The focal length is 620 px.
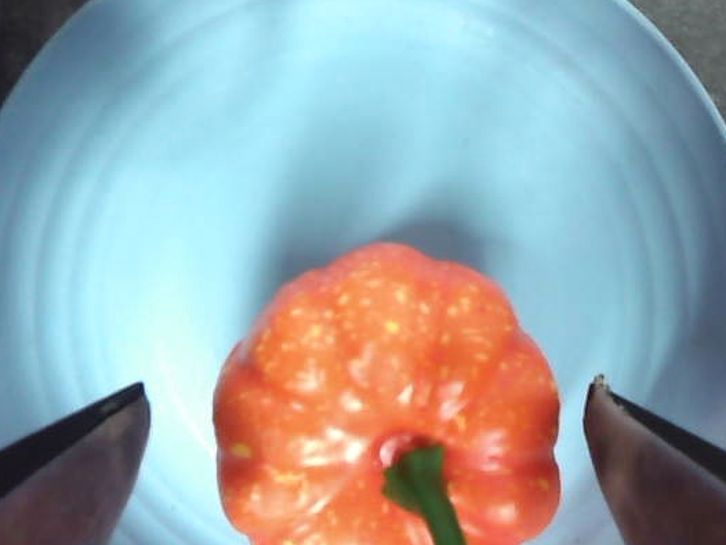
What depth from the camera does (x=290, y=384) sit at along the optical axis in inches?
4.77

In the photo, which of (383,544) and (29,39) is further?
(29,39)

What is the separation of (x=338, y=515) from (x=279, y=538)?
0.014 metres

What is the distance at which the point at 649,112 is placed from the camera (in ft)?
0.524

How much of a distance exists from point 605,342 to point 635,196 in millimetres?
41

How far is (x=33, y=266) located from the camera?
170 millimetres

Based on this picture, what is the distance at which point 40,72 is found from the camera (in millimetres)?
156

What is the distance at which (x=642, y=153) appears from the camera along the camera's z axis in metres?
0.165

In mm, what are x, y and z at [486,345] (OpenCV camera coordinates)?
(24, 14, 121)

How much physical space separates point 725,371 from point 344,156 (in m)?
0.115

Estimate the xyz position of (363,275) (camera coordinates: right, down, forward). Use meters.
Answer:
(0.000, 0.001, 0.125)

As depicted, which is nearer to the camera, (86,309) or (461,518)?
(461,518)

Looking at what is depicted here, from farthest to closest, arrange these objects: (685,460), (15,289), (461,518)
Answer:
(15,289)
(461,518)
(685,460)

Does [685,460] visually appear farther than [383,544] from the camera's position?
No

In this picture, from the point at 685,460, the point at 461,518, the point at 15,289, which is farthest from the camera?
the point at 15,289

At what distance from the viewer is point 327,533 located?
0.397 feet

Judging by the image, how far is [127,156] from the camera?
0.571ft

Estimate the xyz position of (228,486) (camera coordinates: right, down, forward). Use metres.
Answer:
(-0.027, 0.044, 0.127)

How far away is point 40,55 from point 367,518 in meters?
0.133

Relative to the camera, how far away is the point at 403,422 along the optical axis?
119 mm

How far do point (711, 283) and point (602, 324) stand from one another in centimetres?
2.9

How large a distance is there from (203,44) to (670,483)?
14.9 cm

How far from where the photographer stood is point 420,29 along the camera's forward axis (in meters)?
0.170
